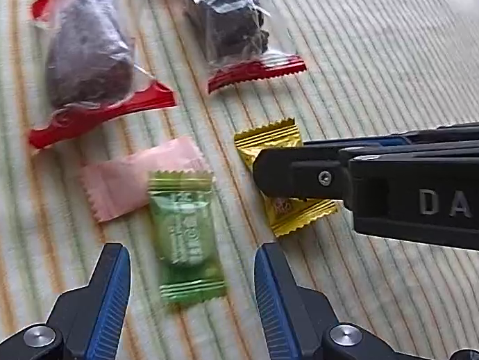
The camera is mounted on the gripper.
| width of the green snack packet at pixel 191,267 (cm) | 2.1 |
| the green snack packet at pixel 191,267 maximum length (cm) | 4.7 |
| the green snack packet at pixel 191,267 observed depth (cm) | 14.6 |
